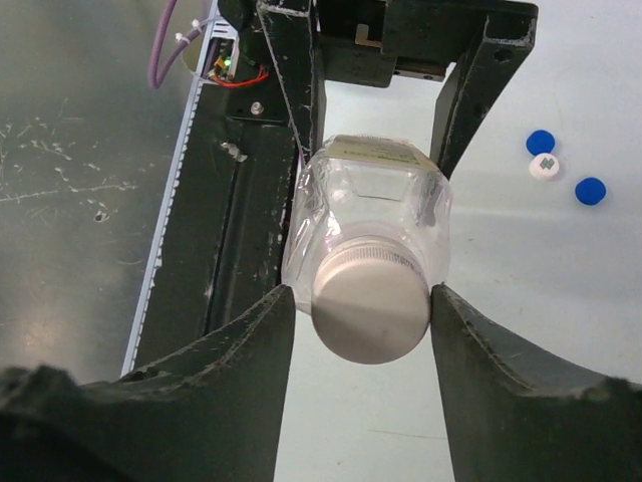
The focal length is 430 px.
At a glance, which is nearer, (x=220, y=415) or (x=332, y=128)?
(x=220, y=415)

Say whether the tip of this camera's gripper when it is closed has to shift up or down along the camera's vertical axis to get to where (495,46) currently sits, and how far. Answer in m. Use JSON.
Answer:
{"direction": "up", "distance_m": 0.096}

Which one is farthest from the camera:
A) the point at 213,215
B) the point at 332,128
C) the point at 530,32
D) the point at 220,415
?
the point at 332,128

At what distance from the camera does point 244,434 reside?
0.286ft

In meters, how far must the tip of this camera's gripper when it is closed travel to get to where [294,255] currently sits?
0.05

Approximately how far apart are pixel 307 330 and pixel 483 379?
358 millimetres

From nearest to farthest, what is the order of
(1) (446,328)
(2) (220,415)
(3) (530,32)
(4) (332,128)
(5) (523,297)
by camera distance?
(2) (220,415) → (1) (446,328) → (3) (530,32) → (5) (523,297) → (4) (332,128)

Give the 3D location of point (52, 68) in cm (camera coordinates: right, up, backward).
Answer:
(-31.2, 20.1, -53.3)

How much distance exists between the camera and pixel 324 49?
222 mm

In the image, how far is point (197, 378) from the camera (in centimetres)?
7.6

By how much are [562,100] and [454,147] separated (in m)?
0.39

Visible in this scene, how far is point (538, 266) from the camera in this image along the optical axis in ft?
1.42

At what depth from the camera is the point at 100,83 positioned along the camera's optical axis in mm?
523

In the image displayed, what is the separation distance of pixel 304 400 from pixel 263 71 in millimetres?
366

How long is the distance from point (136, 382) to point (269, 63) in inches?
19.31

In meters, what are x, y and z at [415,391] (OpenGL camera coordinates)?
(0.090, -0.142, -0.400)

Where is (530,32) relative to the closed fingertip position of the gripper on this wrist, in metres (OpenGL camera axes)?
(0.069, 0.100, -0.014)

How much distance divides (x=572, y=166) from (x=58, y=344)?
0.57m

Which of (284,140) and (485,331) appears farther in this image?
(284,140)

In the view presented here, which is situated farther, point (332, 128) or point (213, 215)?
point (332, 128)

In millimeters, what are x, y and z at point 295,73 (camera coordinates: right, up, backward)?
(-11, 77, -200)

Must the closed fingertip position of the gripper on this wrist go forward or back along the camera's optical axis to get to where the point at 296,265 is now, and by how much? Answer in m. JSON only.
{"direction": "forward", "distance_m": 0.036}

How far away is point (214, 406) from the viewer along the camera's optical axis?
7.2 centimetres

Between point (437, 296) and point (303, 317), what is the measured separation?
0.31 metres

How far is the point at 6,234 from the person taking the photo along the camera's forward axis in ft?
1.52

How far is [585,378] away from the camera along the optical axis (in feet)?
0.22

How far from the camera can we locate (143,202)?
0.47 meters
